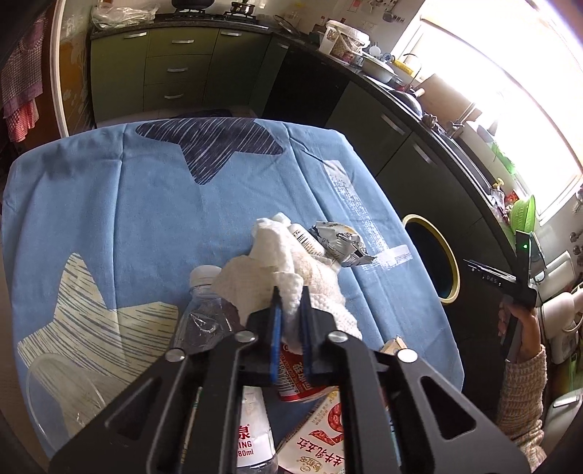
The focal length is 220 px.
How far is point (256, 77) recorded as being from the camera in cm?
143.0

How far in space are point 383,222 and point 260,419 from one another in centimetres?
32.9

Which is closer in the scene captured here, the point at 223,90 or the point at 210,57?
the point at 210,57

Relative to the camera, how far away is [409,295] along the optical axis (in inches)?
11.29

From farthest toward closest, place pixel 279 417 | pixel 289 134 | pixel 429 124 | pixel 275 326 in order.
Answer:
1. pixel 429 124
2. pixel 289 134
3. pixel 279 417
4. pixel 275 326

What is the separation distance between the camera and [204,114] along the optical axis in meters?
1.483

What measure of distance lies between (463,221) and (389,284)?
59.6 cm

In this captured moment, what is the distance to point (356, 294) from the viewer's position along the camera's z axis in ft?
0.838

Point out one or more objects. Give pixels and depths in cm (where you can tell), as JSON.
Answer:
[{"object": "white paper towel", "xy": [292, 270]}, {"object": "blue cloth", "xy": [128, 204], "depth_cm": 20.7}]

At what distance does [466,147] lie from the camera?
87.6cm

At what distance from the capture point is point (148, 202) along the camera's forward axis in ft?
0.718

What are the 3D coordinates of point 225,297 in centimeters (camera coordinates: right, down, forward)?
(-4.2, 3.8, 13.9)

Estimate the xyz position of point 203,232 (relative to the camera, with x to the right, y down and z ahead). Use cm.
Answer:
(-9.2, -0.7, 22.7)

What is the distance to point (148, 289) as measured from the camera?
17.6cm

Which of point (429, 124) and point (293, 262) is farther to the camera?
point (429, 124)

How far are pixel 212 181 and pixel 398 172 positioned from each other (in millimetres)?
782

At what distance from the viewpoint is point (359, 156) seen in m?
0.940

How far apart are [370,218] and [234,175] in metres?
0.215
